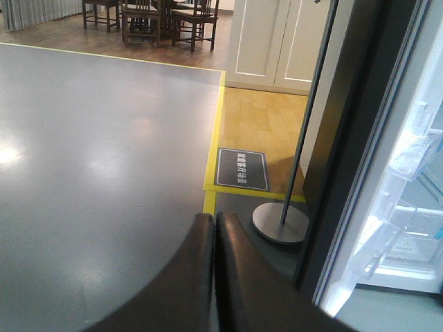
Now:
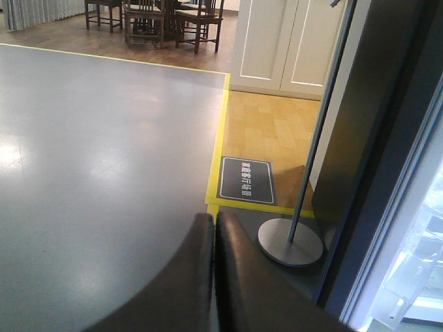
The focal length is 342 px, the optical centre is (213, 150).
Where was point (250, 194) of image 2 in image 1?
[245, 181]
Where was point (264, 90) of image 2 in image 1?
[259, 87]
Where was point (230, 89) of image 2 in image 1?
[226, 86]
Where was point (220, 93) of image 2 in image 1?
[216, 89]
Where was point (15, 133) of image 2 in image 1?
[20, 127]
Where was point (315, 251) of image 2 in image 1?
[306, 230]
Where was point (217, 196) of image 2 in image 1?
[214, 184]
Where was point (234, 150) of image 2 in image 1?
[230, 142]
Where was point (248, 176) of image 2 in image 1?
[244, 165]
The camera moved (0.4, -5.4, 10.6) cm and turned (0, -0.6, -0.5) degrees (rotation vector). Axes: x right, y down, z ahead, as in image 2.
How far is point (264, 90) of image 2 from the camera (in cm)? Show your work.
Match in image 1: (259, 87)
Lens distortion: small
Without the rotation = (259, 87) rotated by (0, 0.6, 0.5) degrees = (263, 87)
Shift in y = 87 - 90 = -3 px, too small to triangulate
Estimated depth ≈ 333.5 cm
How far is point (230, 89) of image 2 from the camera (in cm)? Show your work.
Match in image 1: (226, 86)
Lens distortion: small
Without the rotation = (226, 86) rotated by (0, 0.6, 0.5) degrees = (230, 86)
Shift in y = 86 - 89 = -3 px, too small to triangulate
Estimated depth ≈ 335.9 cm
